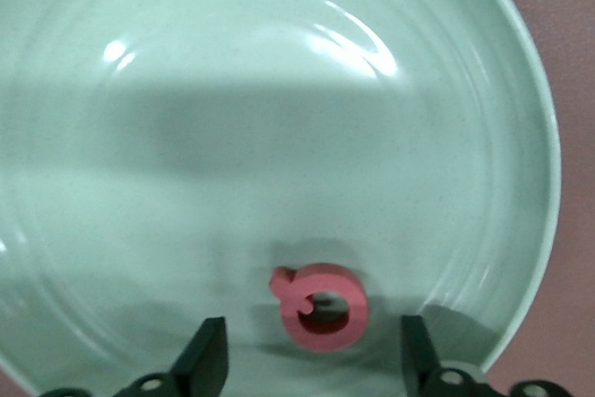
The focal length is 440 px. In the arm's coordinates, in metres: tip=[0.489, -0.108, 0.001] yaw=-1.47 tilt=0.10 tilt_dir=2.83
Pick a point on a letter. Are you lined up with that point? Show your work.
Letter: at (322, 309)
Going straight down, the gripper lands at: (313, 335)
Offset right in the picture ≈ 0.004 m
Offset up in the picture ≈ 0.012 m
Picture right, in the arm's axes = (cos(yaw), sin(yaw)) = (cos(-1.47), sin(-1.47)) = (0.101, -0.995)
Picture up, in the arm's axes = (-sin(yaw), cos(yaw)) = (0.995, 0.101)
Move = offset right × picture right + offset up × picture up = 0.004 × (0.101, -0.995) + 0.012 × (0.995, 0.101) = (0.012, -0.003) m
Target = tip + move = (0.489, -0.108) + (0.012, -0.003) = (0.501, -0.111) m
Distance to move = √(0.012² + (-0.003)²) = 0.012 m
Lined up (within 0.02 m)? 0.012 < 0.02, so yes
